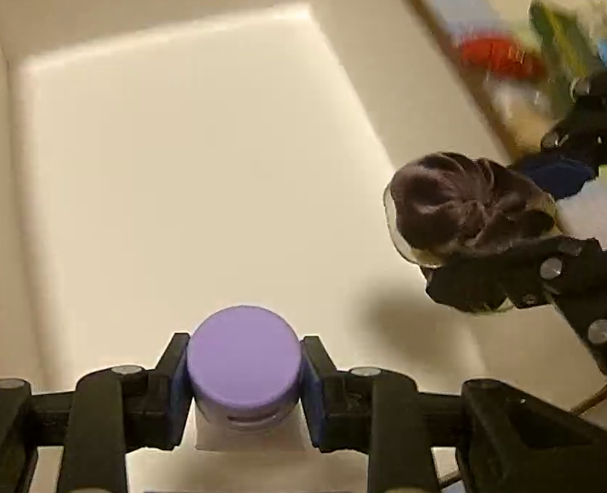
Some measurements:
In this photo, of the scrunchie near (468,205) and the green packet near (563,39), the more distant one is the green packet.
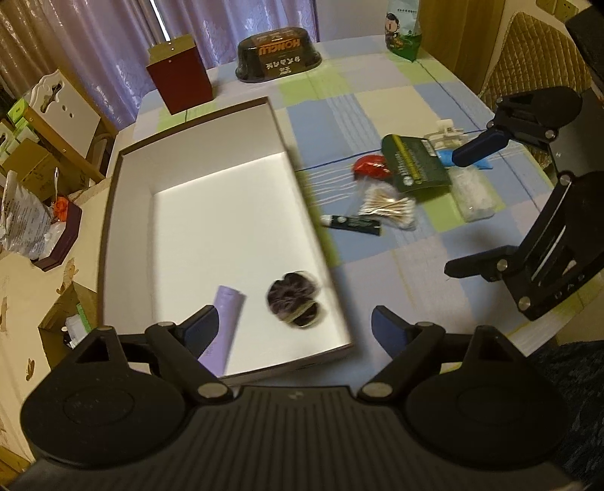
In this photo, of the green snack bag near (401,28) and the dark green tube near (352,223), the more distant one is the green snack bag.
